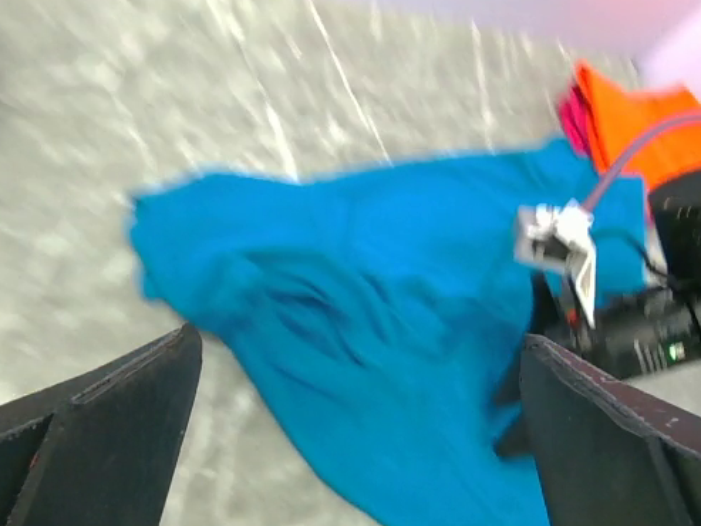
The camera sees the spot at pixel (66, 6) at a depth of 49.5 cm.
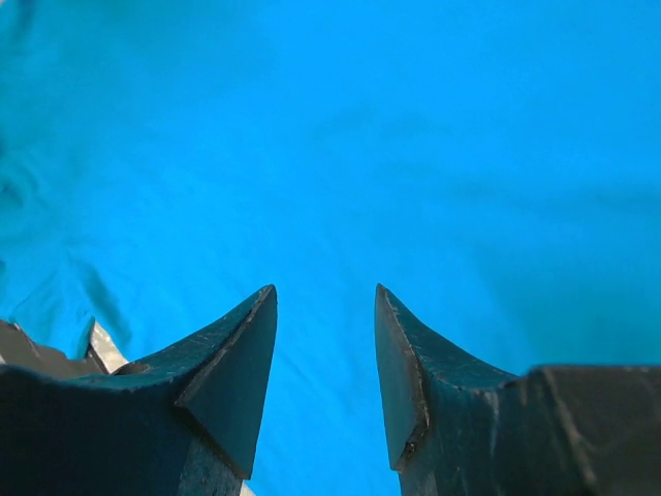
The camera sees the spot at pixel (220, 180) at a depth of 30.8 cm.
